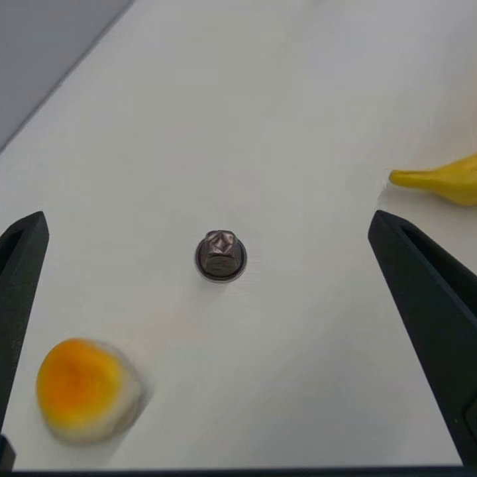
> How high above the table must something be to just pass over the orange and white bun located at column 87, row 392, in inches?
1.6 in
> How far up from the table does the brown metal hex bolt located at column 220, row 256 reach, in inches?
1.1 in
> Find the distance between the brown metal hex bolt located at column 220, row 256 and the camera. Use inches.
10.9 in
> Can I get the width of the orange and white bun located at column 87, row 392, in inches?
2.3 in
